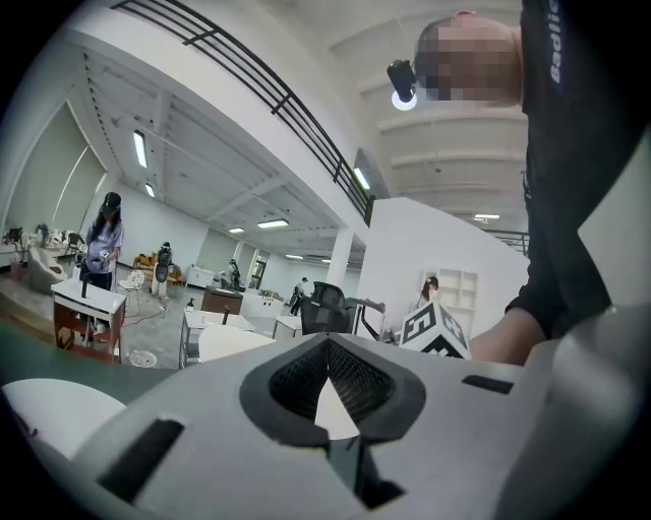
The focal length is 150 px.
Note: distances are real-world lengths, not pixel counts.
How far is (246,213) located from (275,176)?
7.703 feet

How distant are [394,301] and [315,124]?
351.5 centimetres

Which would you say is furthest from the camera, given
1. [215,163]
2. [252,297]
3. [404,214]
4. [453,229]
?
[252,297]

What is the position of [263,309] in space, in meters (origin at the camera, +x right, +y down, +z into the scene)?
(-2.022, 1.646, 4.614)

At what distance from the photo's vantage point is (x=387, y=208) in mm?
3554

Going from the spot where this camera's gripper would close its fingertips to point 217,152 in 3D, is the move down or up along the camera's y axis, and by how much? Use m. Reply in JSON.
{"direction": "up", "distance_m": 1.726}

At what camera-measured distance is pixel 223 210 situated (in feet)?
12.538

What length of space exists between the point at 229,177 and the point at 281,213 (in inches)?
57.07

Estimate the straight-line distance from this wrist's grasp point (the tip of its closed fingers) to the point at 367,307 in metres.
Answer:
1.993

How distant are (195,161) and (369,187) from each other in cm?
500.8

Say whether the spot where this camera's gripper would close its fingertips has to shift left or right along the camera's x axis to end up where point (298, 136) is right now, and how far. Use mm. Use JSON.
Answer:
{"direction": "left", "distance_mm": 429}

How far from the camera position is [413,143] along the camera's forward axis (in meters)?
3.815

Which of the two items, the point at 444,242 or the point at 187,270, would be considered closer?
the point at 444,242

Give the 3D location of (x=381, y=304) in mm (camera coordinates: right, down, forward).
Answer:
(816, 679, 2144)

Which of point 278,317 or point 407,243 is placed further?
point 407,243

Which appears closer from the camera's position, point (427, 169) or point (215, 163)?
point (215, 163)

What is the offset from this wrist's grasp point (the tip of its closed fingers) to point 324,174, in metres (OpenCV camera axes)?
(-0.035, -1.388, 2.132)

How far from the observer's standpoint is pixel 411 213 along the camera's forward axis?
3150 mm

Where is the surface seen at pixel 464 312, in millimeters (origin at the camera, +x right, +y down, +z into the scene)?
(2295, 902, 1973)

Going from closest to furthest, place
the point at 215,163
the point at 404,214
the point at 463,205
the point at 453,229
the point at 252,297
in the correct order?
the point at 215,163
the point at 453,229
the point at 404,214
the point at 252,297
the point at 463,205

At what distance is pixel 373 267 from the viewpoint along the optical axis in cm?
327.2

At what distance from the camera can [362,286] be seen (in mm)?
3277

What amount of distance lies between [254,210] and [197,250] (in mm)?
3424

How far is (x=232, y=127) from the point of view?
3.732ft

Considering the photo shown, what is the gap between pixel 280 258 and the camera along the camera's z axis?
19.759ft

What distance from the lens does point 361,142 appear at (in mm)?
3457

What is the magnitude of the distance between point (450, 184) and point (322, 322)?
653.7cm
